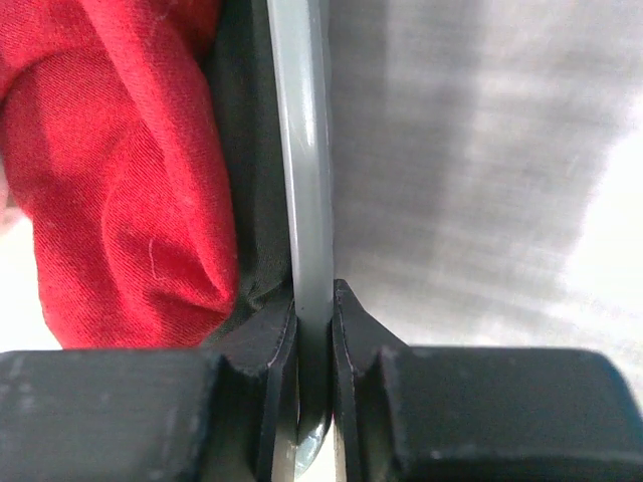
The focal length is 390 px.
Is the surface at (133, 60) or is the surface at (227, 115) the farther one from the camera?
The surface at (227, 115).
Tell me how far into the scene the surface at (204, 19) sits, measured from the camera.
106 mm.
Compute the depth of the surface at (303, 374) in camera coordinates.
106 mm.
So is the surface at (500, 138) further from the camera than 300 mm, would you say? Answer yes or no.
No.
